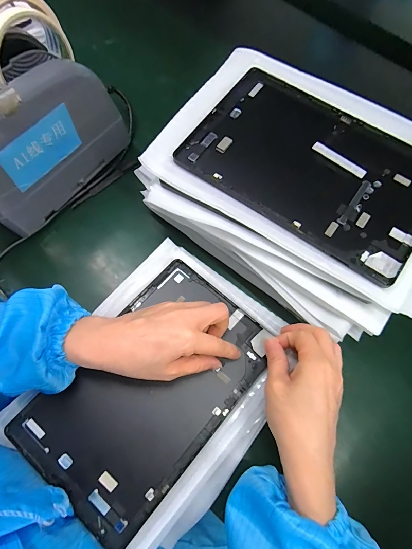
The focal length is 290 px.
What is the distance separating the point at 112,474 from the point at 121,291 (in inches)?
7.15

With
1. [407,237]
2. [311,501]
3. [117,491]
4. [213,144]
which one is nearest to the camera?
[311,501]

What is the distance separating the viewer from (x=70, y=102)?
316 mm

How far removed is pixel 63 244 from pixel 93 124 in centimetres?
14.9

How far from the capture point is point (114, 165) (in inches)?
16.19

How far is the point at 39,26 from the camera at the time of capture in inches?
15.43

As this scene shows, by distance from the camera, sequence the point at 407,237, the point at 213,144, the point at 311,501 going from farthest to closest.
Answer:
1. the point at 213,144
2. the point at 407,237
3. the point at 311,501

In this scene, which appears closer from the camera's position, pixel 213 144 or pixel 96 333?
pixel 96 333

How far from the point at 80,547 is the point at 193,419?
0.428 feet

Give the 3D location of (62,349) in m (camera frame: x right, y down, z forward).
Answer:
(-0.125, 0.067, 0.247)

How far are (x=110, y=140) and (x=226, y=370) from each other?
317 mm

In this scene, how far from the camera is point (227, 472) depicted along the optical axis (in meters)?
0.26

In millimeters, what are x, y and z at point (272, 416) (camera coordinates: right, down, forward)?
(57, 122, 239)

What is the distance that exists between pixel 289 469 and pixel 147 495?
13.3 cm

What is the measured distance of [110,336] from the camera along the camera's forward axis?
9.99 inches

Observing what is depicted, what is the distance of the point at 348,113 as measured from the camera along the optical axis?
1.081 ft

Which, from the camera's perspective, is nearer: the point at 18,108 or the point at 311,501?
the point at 311,501

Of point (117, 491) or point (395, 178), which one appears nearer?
point (117, 491)

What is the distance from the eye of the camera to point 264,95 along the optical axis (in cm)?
34.8

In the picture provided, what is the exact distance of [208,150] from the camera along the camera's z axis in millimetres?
319

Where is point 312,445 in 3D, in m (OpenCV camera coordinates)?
(0.083, 0.134, 0.216)

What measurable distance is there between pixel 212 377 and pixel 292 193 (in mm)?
206

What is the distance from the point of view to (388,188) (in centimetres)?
30.4
